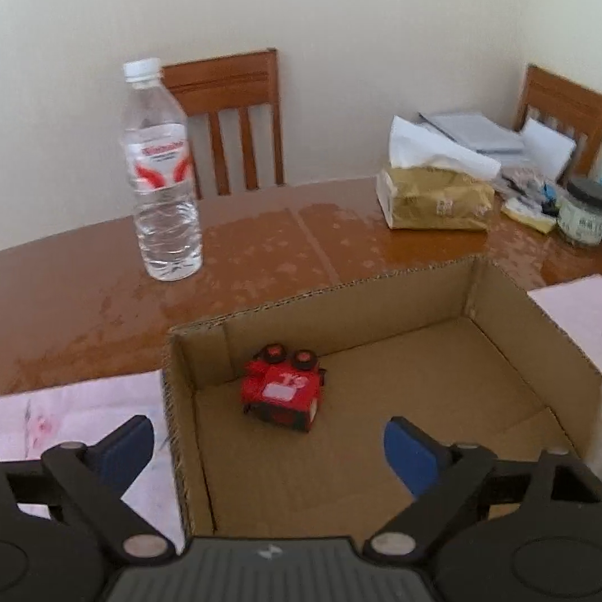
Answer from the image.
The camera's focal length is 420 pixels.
Input: Cropping slivers off the image's upper edge, which object is lost sooner, the red toy truck or the white bottle at <153, 138>?
Output: the white bottle
Input: If x increases rightward in the image, is the image x of the white bottle at <153, 138> minus the image x of the red toy truck negative or positive?
Output: negative
Input: If every pixel's x is replaced by the image width minus x, which side of the white bottle at <153, 138> does the red toy truck land on, left or right?
Output: left
